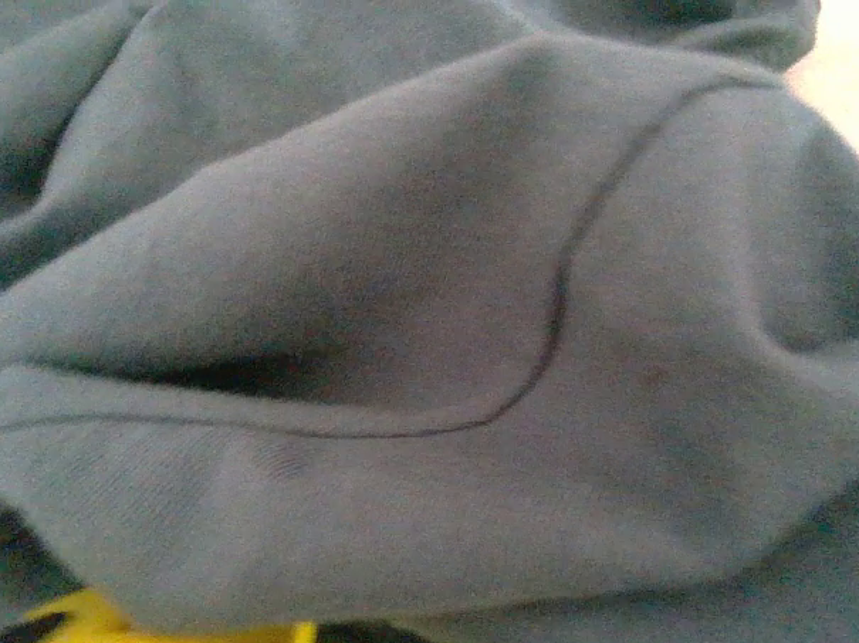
Am I to the right of the cloth at x=541, y=372, meaning I should slide left? True or false? Answer: False.
Depth reading at the cloth at x=541, y=372 in inches? A rough figure will do. Spell it out. Answer: Three inches.
